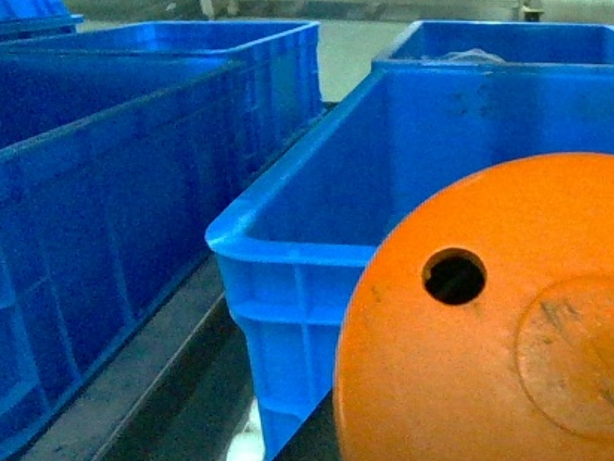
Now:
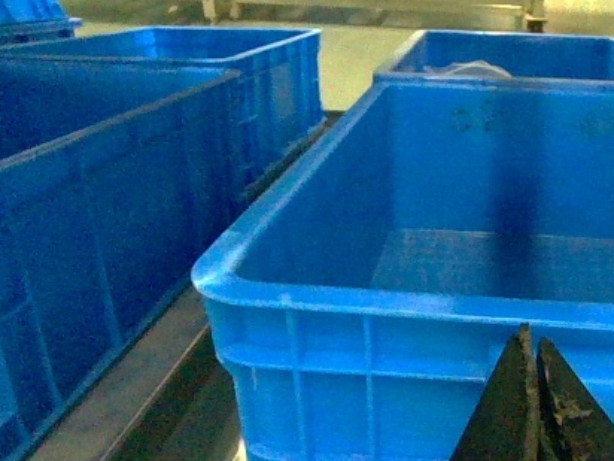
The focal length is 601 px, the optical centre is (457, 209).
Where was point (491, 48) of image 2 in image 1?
[487, 37]
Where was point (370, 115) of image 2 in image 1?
[369, 99]
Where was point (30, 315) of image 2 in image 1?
[48, 291]
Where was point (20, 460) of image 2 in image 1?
[42, 428]
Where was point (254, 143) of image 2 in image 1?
[256, 134]
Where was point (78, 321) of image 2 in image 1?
[92, 299]
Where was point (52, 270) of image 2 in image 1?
[68, 249]
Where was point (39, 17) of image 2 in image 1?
[41, 14]
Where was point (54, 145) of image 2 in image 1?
[67, 129]
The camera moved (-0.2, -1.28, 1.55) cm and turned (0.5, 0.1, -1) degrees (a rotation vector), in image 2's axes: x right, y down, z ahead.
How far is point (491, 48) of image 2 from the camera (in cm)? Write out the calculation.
Match in image 1: (487, 37)
Lens distortion: small
Without the rotation = (487, 37) rotated by (-0.5, -0.1, 1) degrees = (489, 43)
Shift in y = 43 - 48 = -5 px, too small to triangulate
Estimated depth ≈ 103.7 cm
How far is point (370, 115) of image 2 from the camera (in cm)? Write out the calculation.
Match in image 1: (369, 99)
Lens distortion: small
Without the rotation = (369, 99) rotated by (-0.5, -0.1, 1) degrees = (370, 103)
Shift in y = 103 - 115 = -12 px
Pixels from centre = 103 - 209 = -106 px
Depth = (focal length · move down - pixels from centre · move ahead) / shift = (601 · (-1.28) - (-106) · 1.55) / (-12) = (-769.28 - (-164.3)) / (-12) = -604.98 / (-12) = 50.4 cm
